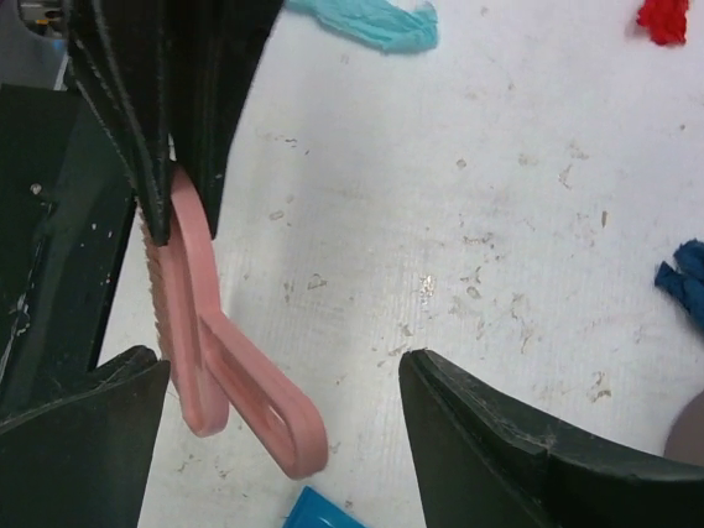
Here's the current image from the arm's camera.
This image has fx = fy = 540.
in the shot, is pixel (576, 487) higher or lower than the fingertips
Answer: Lower
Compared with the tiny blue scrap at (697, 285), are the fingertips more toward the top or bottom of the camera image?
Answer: Bottom
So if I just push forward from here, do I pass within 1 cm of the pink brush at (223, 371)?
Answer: No
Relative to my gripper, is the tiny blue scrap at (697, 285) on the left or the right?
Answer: Right
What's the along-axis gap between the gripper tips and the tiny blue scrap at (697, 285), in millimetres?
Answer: 155 mm
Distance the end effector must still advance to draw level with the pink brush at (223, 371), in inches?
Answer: 0.5 in
